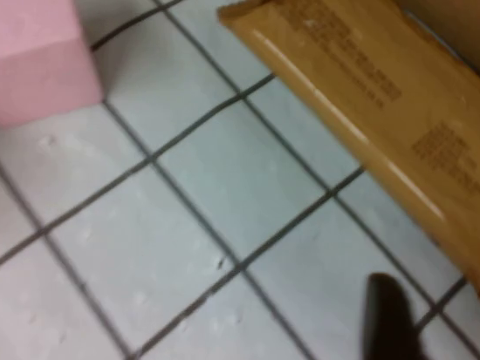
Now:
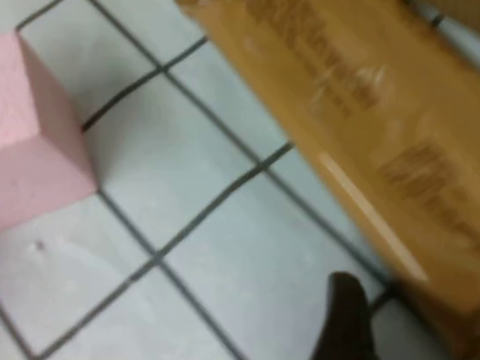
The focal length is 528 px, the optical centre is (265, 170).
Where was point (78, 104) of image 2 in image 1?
[88, 28]
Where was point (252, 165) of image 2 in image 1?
[233, 94]
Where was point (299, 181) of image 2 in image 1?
[272, 112]
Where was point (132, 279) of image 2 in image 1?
[129, 172]
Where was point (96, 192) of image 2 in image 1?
[101, 101]
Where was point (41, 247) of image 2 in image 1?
[53, 141]
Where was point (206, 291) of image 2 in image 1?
[191, 187]
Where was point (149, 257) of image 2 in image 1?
[144, 157]
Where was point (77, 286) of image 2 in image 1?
[82, 174]
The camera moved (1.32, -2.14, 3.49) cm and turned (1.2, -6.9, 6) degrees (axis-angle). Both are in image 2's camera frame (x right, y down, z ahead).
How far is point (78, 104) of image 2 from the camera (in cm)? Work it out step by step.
In image 1: (88, 28)
Lens distortion: small
With the camera's turn undone = (88, 28) rotated by (-1.2, 6.9, -6) degrees = (144, 60)
Disparity in x = 144 − 78 = 66 px
Pixels from centre = 144 − 265 = -121 px
Depth = (focal length × move right − pixels from centre × move ahead) ÷ disparity = (528 × 1.32 − (-121) × 3.49) ÷ 66 = (696.96 − (-422.29)) ÷ 66 = 1119.25 ÷ 66 = 17.0 cm
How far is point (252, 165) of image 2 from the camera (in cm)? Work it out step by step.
In image 1: (233, 94)
Lens distortion: small
With the camera's turn undone = (233, 94) rotated by (-1.2, 6.9, -6) degrees = (289, 106)
Disparity in y = 106 − 165 = -59 px
Pixels from centre = 106 − 170 = -64 px
Depth = (focal length × move down − pixels from centre × move ahead) ÷ disparity = (528 × (-2.14) − (-64) × 3.49) ÷ (-59) = (-1129.92 − (-223.36)) ÷ (-59) = -906.56 ÷ (-59) = 15.4 cm
